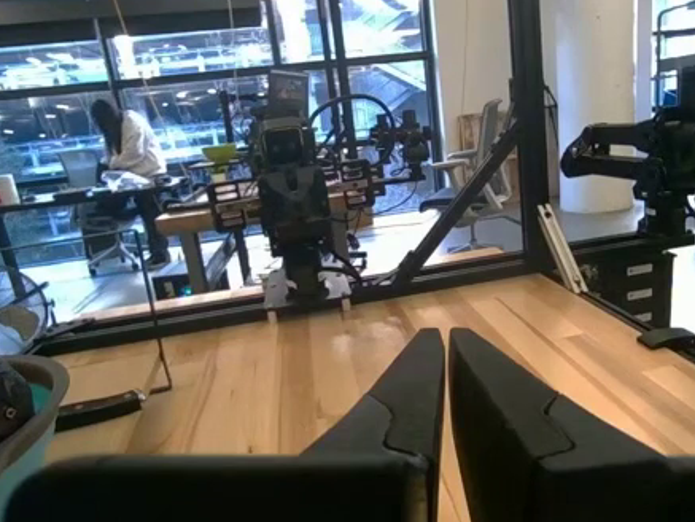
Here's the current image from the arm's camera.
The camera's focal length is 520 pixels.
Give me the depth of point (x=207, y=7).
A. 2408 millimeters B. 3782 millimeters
B
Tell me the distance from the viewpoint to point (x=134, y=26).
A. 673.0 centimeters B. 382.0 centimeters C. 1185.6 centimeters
B
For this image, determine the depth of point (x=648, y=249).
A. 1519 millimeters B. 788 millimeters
B
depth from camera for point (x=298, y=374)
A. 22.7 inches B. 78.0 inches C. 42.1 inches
A
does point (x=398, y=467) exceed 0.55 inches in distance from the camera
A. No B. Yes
B
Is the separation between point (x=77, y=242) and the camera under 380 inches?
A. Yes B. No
A
